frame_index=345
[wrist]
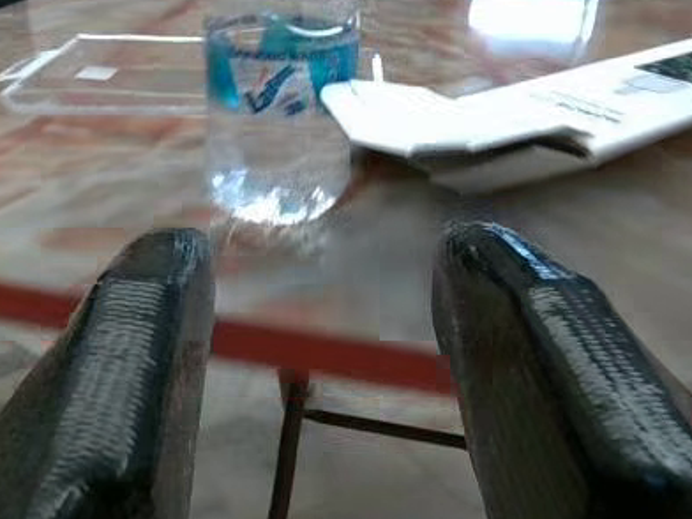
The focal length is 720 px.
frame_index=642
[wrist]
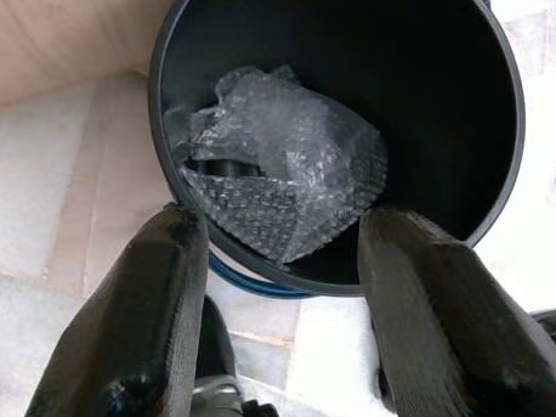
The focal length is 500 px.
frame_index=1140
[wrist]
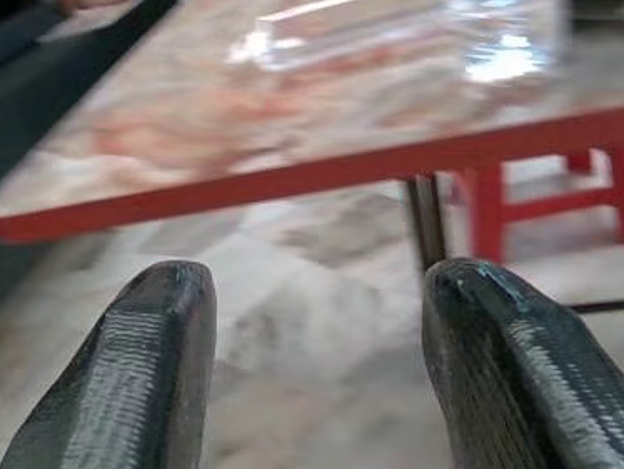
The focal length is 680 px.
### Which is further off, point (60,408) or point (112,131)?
Point (112,131).

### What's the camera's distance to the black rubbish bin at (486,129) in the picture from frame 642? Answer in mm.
Roughly 407 millimeters.

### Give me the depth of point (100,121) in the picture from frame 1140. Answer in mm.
Roughly 557 millimeters.

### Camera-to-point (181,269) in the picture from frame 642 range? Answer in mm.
Roughly 71 millimeters.

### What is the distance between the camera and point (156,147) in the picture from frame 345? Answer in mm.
Roughly 338 millimeters.

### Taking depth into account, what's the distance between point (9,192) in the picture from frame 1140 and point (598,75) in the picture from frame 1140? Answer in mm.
Roughly 385 millimeters.

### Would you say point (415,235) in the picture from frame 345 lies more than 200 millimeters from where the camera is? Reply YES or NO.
YES.

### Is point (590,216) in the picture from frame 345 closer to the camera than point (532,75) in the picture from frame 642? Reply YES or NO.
YES.

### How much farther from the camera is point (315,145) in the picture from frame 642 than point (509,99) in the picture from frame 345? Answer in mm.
209 millimeters.

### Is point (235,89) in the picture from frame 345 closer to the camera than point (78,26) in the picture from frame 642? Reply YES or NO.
YES.

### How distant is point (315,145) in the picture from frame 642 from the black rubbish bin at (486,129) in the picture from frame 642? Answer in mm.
Roughly 160 millimeters.

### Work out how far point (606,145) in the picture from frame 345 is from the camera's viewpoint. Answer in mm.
Roughly 257 millimeters.

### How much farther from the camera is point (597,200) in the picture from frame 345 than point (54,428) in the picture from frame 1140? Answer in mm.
242 millimeters.

